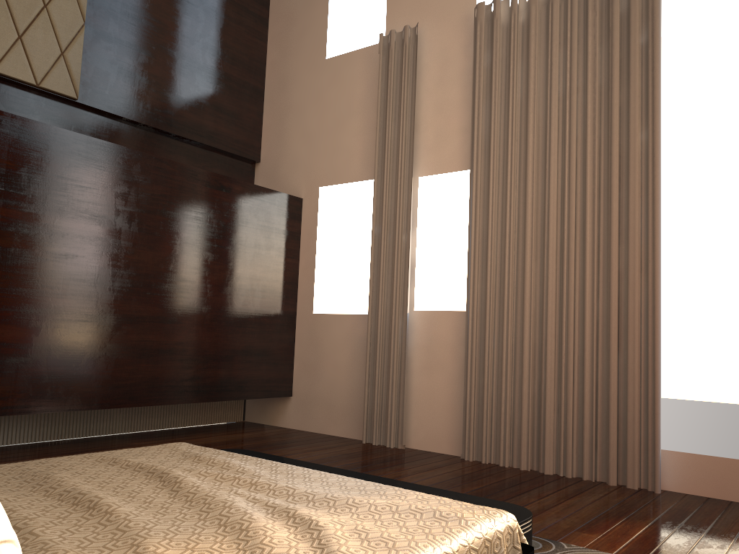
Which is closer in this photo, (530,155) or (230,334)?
(530,155)

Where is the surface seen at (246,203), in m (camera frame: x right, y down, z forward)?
(-1.02, -0.61, 5.28)

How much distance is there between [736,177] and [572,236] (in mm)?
1209

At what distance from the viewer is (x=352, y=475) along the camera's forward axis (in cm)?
231

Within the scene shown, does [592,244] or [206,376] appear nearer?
[592,244]

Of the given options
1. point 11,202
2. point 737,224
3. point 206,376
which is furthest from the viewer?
point 206,376

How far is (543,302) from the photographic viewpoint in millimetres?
4260

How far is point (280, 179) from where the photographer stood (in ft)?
19.8

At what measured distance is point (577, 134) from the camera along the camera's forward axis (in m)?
4.28

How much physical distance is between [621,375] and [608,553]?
5.24 feet

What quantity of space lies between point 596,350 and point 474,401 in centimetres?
93

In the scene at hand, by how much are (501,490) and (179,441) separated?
2.44 metres

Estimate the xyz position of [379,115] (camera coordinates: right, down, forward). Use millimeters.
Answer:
(87, -1344, 5309)

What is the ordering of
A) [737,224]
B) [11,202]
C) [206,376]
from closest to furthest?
[11,202] < [737,224] < [206,376]

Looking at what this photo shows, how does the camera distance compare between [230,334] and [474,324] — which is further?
[230,334]

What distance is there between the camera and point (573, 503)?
338 cm

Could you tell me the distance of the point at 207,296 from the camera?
194 inches

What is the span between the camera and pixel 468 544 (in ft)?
4.89

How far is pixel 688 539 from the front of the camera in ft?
9.22

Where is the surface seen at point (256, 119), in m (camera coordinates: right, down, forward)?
(-1.09, -1.53, 6.20)

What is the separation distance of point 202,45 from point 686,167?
13.5ft

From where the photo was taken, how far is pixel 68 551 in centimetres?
120

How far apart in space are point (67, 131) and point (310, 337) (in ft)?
8.32
